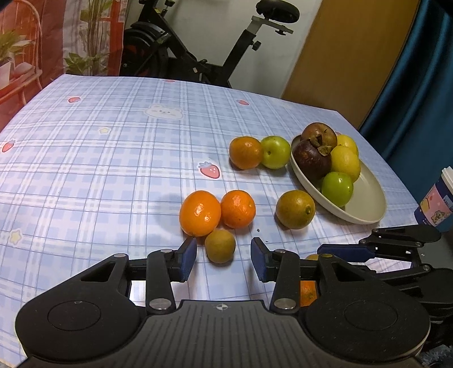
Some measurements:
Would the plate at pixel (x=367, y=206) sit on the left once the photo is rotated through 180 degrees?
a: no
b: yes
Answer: b
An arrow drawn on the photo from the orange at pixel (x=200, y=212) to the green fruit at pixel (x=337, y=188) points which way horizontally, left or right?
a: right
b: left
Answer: a
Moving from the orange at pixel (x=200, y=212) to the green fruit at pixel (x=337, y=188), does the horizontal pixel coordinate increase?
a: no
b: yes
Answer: b
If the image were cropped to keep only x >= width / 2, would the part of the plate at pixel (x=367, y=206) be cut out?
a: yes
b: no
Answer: b
